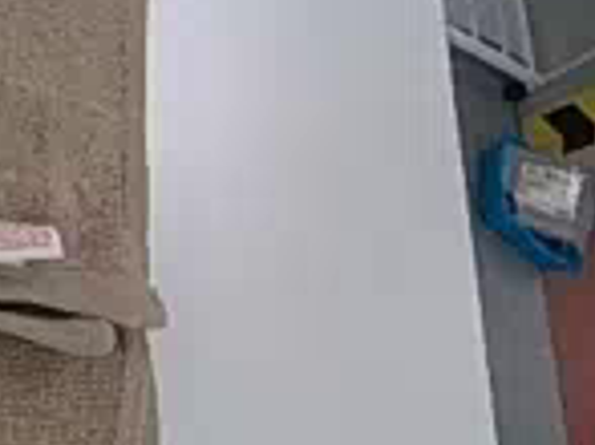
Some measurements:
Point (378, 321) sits 357 millimetres from the camera.
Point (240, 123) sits 337 millimetres from the camera.
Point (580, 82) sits 2173 millimetres from the camera.
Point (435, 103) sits 434 millimetres from the camera.
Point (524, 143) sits 2264 millimetres from the camera.
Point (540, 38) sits 2259 millimetres from the camera.
